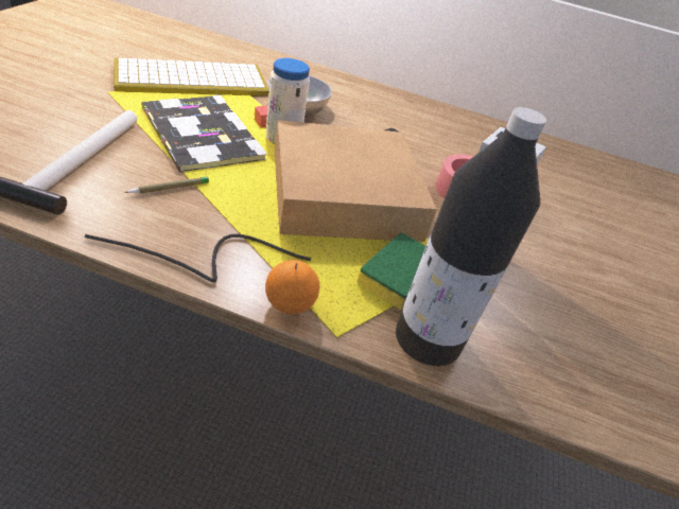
Query: Q: distance between the bottle at (472, 243) and the hammer at (63, 168)? (in centimeters)
Result: Close to 60.3 centimeters.
Query: For this photo, is the hammer at (63, 168) or the jar at (286, 93) closer to the camera?
Result: The hammer is closest.
Query: Looking from the camera, how much further away is the box at (349, 183) than the bottle at (472, 243)? (in centimeters)
Result: It's 26.8 centimeters farther away.
Query: How far apart are pixel (53, 16) and the jar at (286, 93) in real space, point to point? (in centimeters)
Result: About 73.4 centimeters.
Query: How far is pixel (53, 16) from me, looking through this camera? (in centimeters)
Result: It's roughly 120.1 centimeters from the lens.
Query: Can you measure the box at (349, 183) to pixel (318, 218)? (in centimeters)
Result: Just about 7.5 centimeters.
Query: how far away is pixel (117, 45) from the camera in this shot
(in centimeters)
Result: That's 114.5 centimeters.
